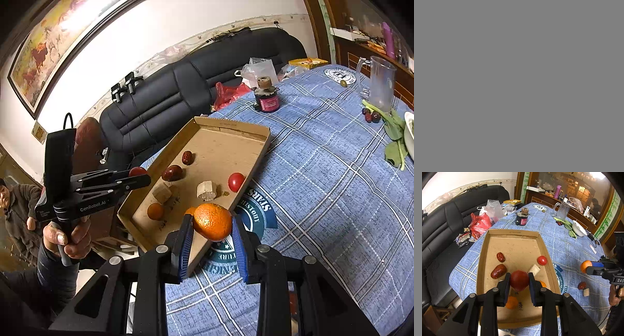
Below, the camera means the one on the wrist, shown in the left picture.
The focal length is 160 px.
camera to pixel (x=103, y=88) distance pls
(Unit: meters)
1.039
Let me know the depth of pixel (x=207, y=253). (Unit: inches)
9.1
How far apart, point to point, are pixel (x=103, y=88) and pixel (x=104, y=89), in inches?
0.8
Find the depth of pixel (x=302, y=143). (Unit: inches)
10.5
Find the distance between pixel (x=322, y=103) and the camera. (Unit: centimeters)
29.7
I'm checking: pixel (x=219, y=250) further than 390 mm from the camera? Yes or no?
No
